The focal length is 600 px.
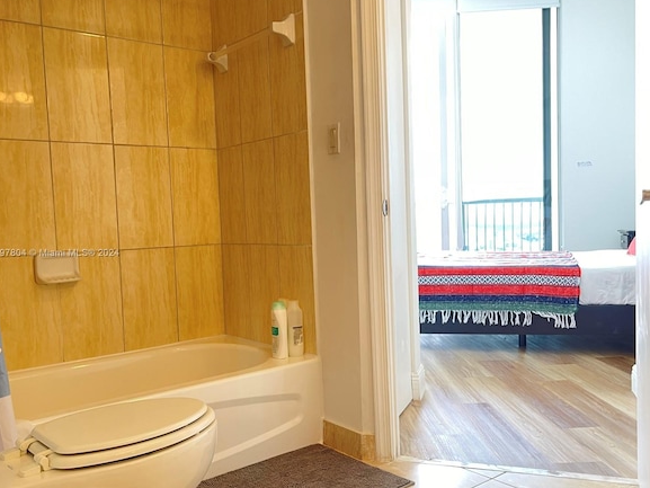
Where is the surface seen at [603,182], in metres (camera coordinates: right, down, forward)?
(2.73, -0.61, 5.81)

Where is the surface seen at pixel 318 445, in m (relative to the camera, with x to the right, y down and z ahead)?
(-0.03, 0.81, 2.37)

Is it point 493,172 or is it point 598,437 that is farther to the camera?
point 493,172

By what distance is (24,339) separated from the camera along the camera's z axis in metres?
2.31

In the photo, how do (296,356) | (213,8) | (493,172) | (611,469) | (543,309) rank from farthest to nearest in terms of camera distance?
(493,172) > (543,309) > (213,8) > (296,356) > (611,469)

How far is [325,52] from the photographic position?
2.31m

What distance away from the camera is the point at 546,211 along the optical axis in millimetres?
6142

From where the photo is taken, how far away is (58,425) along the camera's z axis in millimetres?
1426

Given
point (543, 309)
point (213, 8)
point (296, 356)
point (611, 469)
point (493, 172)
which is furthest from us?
point (493, 172)

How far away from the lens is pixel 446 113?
6134 mm

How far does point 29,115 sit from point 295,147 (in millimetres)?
1030

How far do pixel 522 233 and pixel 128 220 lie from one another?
15.6 feet

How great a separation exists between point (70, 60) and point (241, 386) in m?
1.47

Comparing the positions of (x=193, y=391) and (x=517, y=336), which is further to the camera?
(x=517, y=336)

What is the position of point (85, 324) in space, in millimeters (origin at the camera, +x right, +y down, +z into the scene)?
(-990, 331, 2476)

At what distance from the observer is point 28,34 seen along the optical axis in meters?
2.33

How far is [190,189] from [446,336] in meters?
2.34

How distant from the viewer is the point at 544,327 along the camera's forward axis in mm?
3600

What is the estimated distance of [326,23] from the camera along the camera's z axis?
2292 mm

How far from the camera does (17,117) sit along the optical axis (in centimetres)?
230

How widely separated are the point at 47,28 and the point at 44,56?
112 mm

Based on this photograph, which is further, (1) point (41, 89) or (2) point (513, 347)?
(2) point (513, 347)

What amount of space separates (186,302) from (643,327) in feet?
6.31
